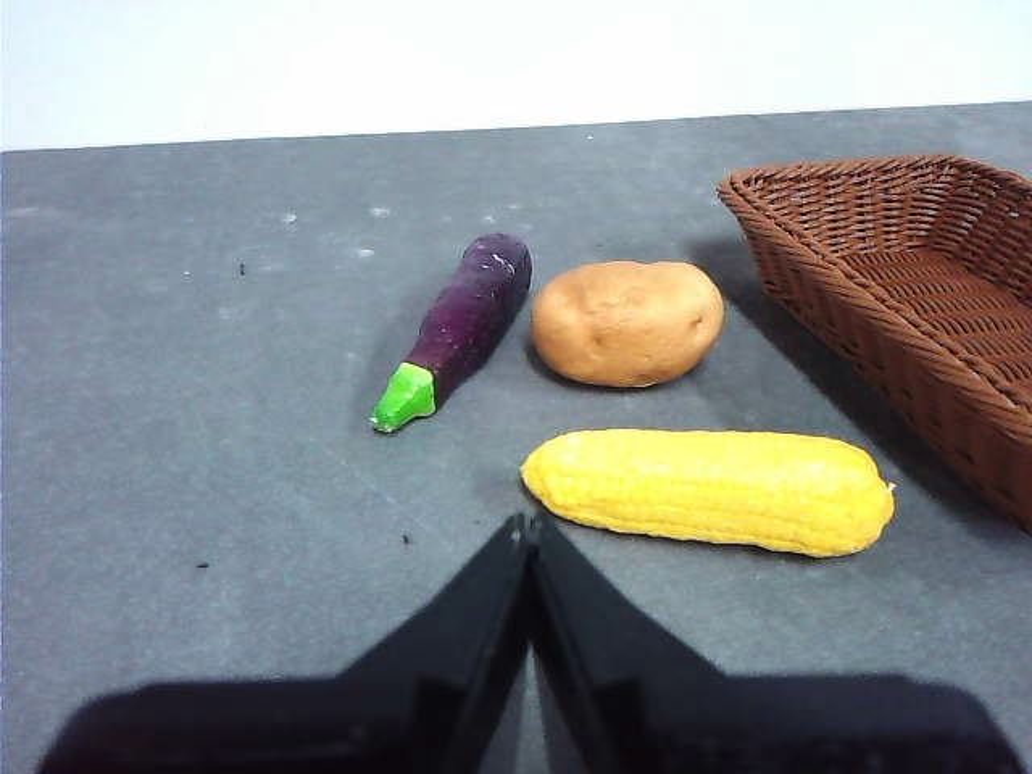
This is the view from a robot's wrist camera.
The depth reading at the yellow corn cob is 254 mm.
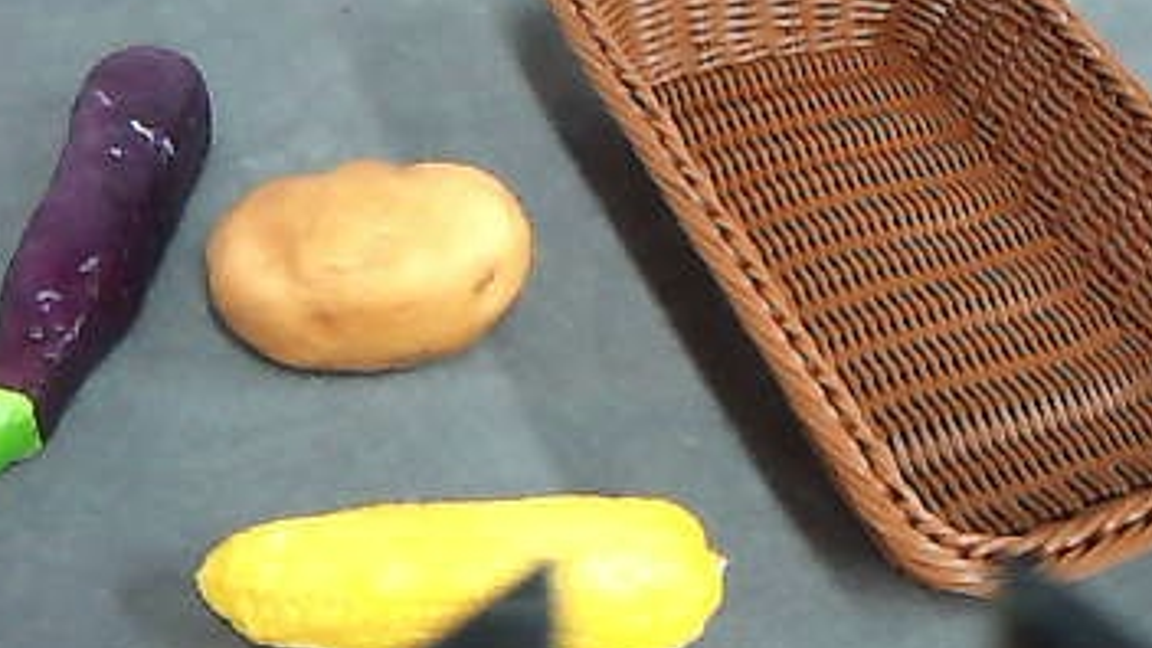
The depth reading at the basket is 518 mm.
